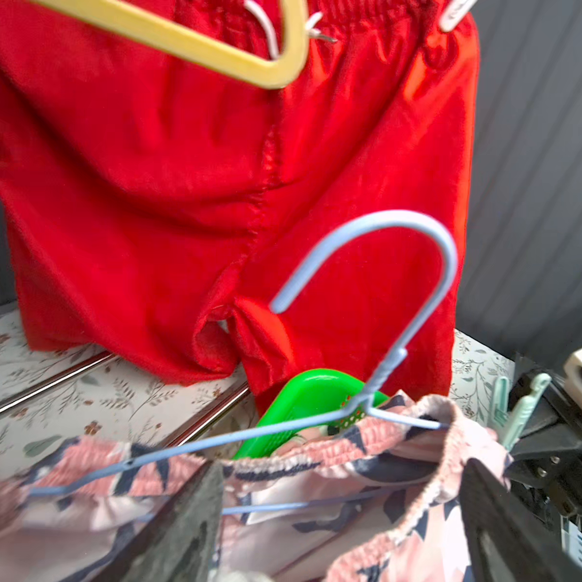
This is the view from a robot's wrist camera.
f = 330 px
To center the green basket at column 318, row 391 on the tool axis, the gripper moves 0.026 m left and 0.201 m down.
